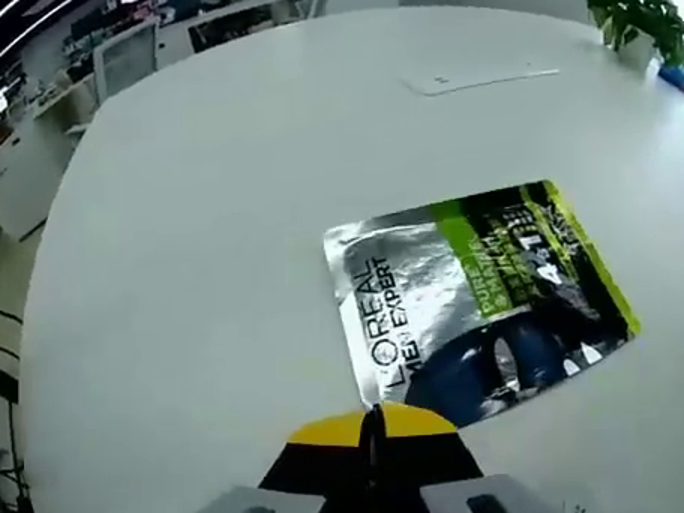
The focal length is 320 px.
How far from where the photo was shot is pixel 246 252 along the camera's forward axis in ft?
0.600

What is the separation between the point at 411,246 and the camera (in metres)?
0.165

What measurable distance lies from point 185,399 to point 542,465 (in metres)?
0.169

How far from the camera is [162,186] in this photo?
0.791 feet

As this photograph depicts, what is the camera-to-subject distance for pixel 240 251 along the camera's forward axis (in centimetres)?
18.4

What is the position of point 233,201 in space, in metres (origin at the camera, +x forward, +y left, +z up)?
(0.214, 0.077, 0.039)

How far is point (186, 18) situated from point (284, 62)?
264.7cm

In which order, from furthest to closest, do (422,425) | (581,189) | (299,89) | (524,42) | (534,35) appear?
(534,35)
(524,42)
(299,89)
(581,189)
(422,425)

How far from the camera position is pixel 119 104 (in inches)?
18.47

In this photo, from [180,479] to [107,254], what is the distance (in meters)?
0.179

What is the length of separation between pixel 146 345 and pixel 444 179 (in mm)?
215

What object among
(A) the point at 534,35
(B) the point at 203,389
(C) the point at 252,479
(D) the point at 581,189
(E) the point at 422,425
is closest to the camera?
(E) the point at 422,425

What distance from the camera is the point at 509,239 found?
0.160 m

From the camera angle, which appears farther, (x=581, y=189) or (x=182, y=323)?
(x=581, y=189)

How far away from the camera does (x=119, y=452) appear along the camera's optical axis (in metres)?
0.113

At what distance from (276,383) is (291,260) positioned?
2.72 inches

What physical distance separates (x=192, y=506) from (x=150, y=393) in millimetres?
63

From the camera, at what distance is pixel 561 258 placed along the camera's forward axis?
149mm

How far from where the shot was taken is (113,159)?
0.997 ft

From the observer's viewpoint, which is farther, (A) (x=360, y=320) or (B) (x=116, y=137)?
(B) (x=116, y=137)

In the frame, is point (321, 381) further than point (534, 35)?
No

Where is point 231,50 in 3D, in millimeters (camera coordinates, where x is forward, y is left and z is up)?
(532, 234, 430)

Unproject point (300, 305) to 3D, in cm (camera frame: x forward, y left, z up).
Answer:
(15.8, 2.1, -2.4)
